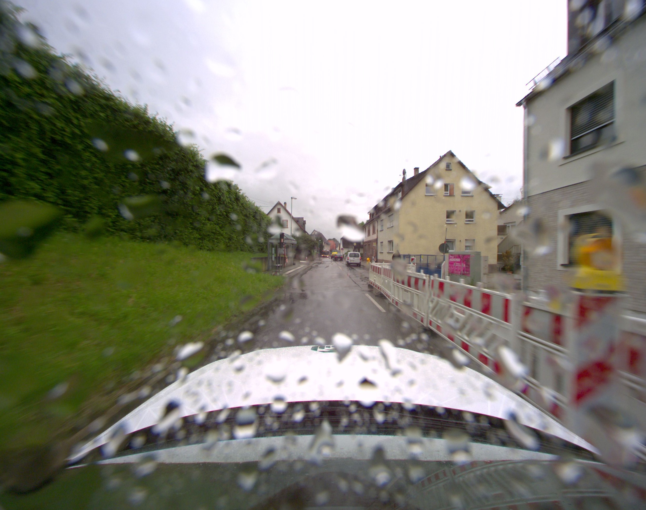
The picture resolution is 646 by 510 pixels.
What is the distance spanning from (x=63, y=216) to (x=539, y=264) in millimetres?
12904

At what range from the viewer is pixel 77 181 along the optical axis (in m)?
5.90

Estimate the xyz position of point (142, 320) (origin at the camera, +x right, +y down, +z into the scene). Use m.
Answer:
(-3.11, 1.12, 4.07)

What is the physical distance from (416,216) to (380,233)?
27.2 ft

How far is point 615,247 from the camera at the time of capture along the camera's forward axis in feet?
17.7

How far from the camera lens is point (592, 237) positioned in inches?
235

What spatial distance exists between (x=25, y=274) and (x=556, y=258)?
1140 centimetres

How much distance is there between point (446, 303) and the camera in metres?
3.97

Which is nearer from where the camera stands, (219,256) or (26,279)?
(26,279)

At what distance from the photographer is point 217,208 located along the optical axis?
12.5 m

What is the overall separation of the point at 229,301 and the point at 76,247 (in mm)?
3140

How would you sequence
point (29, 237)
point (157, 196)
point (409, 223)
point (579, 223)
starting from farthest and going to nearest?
point (409, 223) > point (157, 196) > point (579, 223) > point (29, 237)

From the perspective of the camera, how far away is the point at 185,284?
6.36 meters

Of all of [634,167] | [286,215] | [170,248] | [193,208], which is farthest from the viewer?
[286,215]

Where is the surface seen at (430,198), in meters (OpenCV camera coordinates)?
(10.29, -5.49, 24.20)

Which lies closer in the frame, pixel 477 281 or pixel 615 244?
pixel 615 244

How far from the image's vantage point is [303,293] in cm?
968

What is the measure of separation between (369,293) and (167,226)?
8.13 m

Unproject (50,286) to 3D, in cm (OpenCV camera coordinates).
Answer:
(-433, 51, 377)

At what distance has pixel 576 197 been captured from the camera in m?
6.24

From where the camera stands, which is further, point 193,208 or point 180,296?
point 193,208

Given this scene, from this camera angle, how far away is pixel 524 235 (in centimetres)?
772

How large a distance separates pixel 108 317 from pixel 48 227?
351 centimetres
